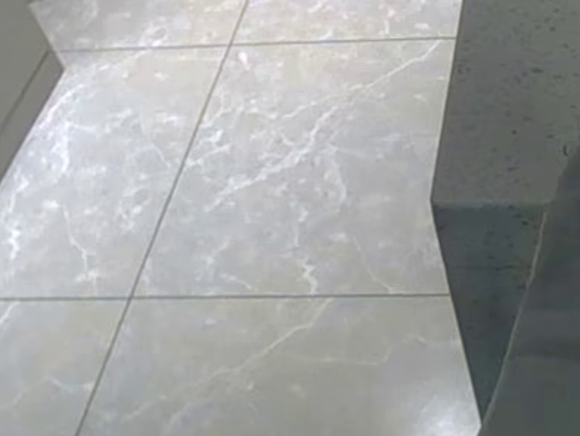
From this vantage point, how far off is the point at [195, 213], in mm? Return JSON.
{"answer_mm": 1631}

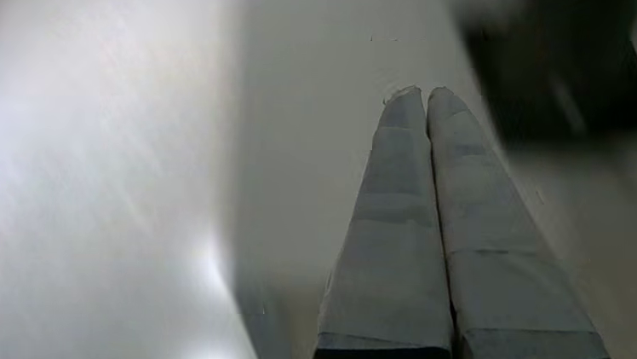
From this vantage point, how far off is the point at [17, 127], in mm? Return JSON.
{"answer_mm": 1809}

